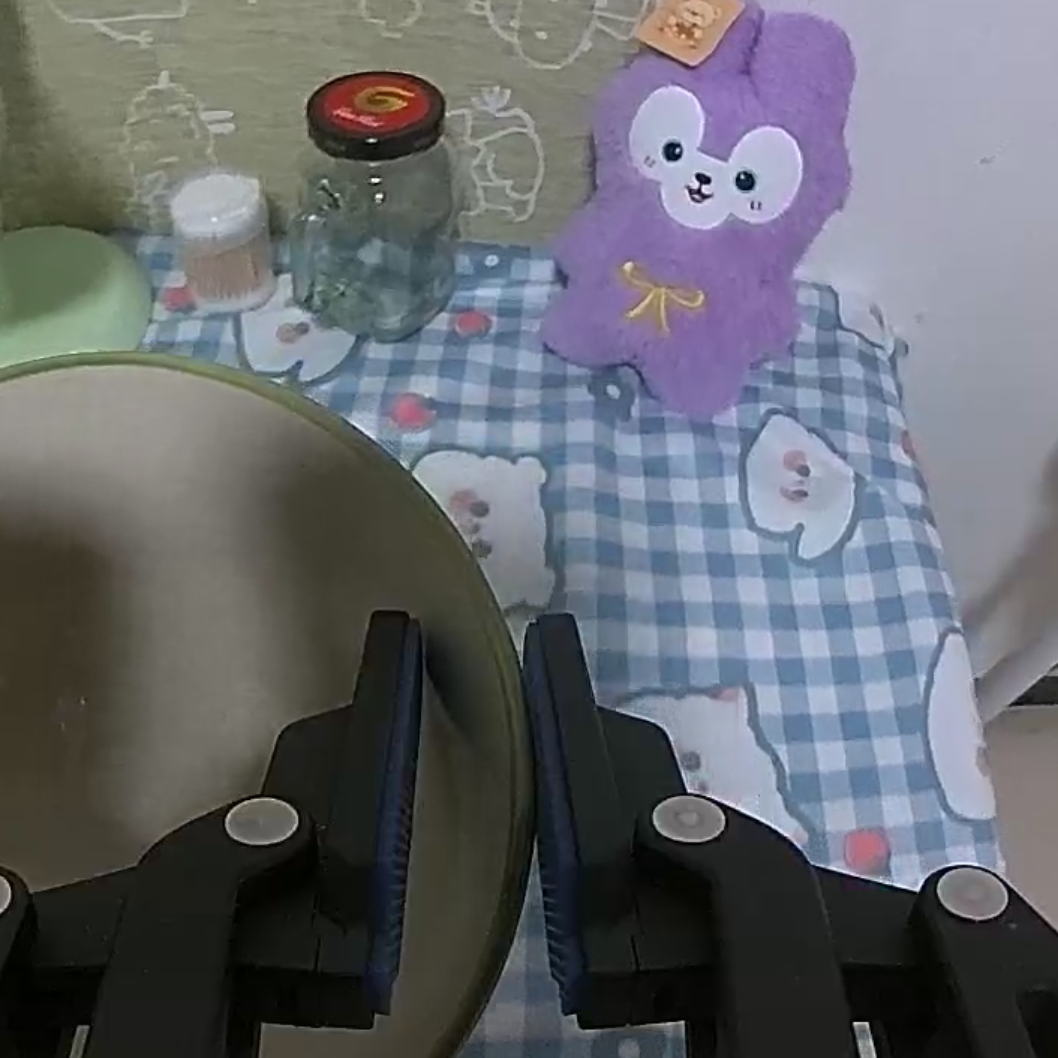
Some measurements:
Pushing it away from the image centre, which direction does the purple plush toy go: right or left? right
If someone looks at a mirrored copy of this photo, which side, right or left, should they search for the purple plush toy? left
